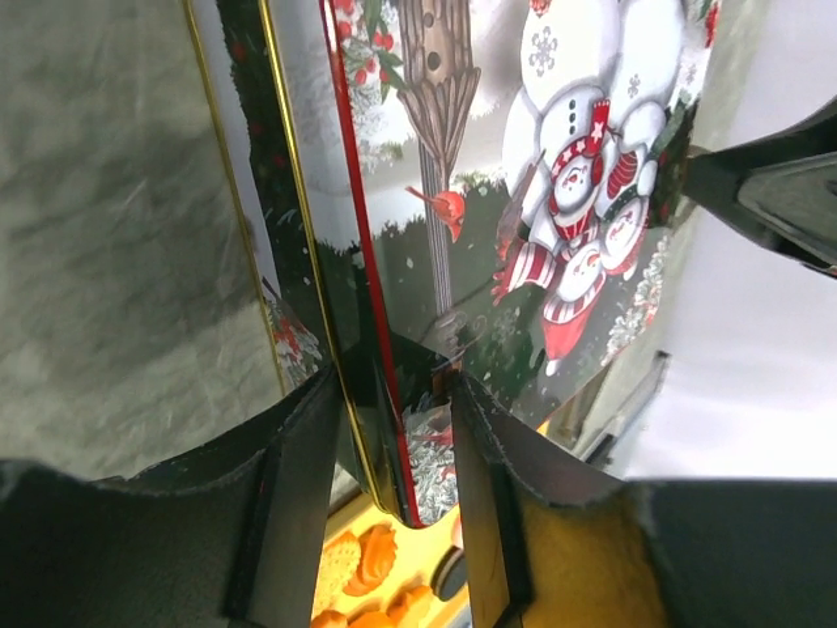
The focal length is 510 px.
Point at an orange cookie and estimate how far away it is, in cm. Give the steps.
Location: (379, 548)
Opposite edges: (362, 596), (385, 525)
Span in the image = √((385 - 362)² + (596 - 525)²) = 75 px
Physical span ≈ 4.1 cm
Distance from the camera = focal length × physical span / span in the image = 510 × 4.1 / 75 = 27.9 cm
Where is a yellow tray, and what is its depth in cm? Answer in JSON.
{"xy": [423, 548], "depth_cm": 34.6}
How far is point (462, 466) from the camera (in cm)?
11.3
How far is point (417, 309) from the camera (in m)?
0.132
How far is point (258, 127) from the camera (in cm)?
11.8
